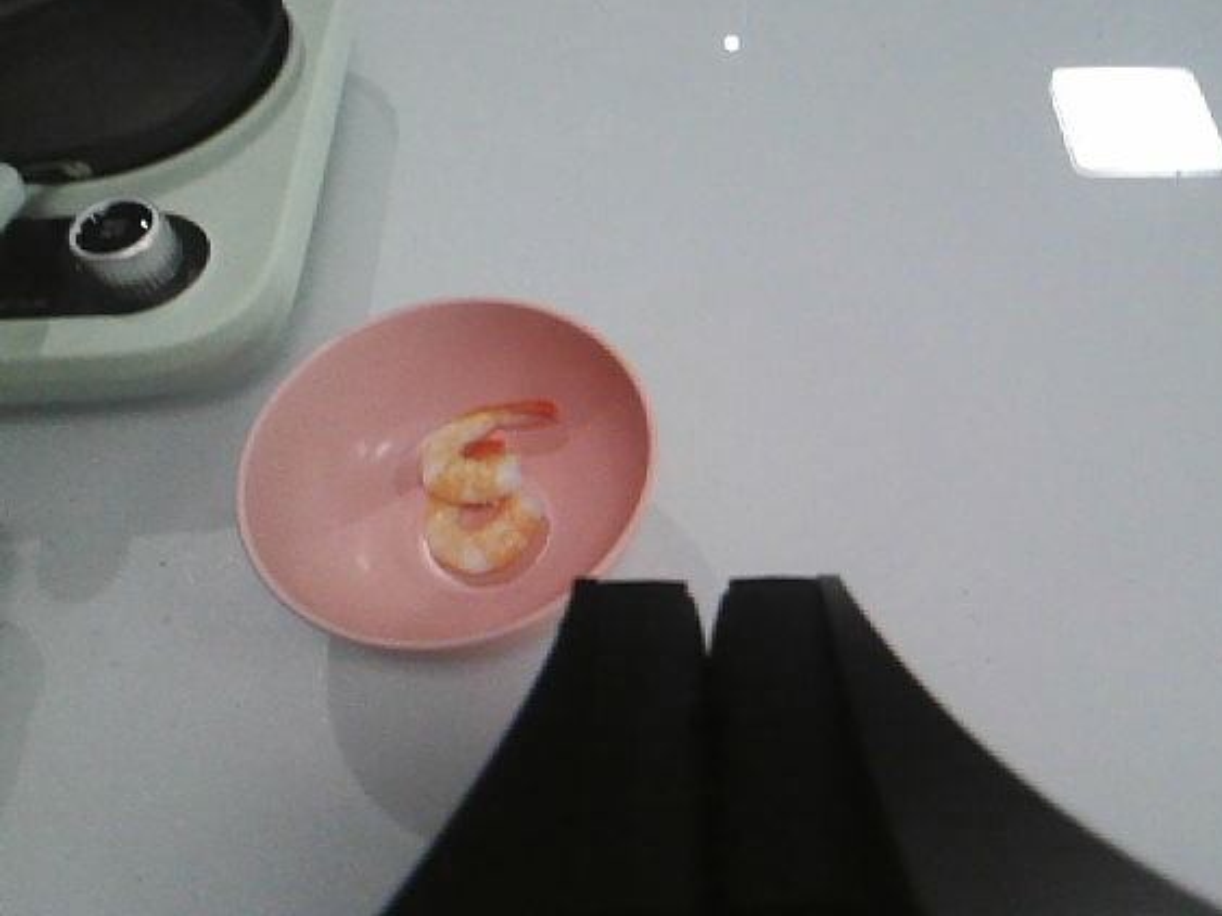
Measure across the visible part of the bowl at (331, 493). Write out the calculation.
Physical size ≈ 13.2 cm
Edges: (239, 474), (652, 474)
Apparent size = 652 - 239 = 413 px
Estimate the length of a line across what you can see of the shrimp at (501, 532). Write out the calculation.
Physical size ≈ 4.2 cm
Edges: (427, 541), (545, 527)
Apparent size = √((545 - 427)² + (541 - 527)²) = 119 px
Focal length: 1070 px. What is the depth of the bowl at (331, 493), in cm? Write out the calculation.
Depth = focal length · physical size / apparent size = 1070 · 13.2 / 413 = 34.2 cm
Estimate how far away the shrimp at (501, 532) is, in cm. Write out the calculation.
Depth = focal length · physical size / apparent size = 1070 · 4.2 / 119 = 37.8 cm
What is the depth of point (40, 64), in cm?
47.2
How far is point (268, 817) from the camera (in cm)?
34.2
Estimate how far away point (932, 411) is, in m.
0.428
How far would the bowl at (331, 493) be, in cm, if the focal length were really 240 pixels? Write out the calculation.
Depth = focal length · physical size / apparent size = 240 · 13.2 / 413 = 7.7 cm
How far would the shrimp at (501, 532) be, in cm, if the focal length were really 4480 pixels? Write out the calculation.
Depth = focal length · physical size / apparent size = 4480 · 4.2 / 119 = 158.1 cm
